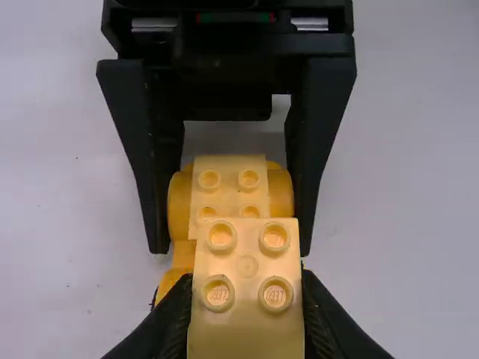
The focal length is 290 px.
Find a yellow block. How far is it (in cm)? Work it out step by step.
Position in the image: (247, 307)
Edges: (193, 288), (301, 288)
Apparent size = 301 − 193 = 108 px
Real size ≈ 3.1 cm
Distance from the camera = focal length × real size / apparent size = 290 × 3.1 / 108 = 8.3 cm
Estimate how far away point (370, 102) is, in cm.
20.1
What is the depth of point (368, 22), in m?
0.247
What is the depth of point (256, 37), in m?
0.109
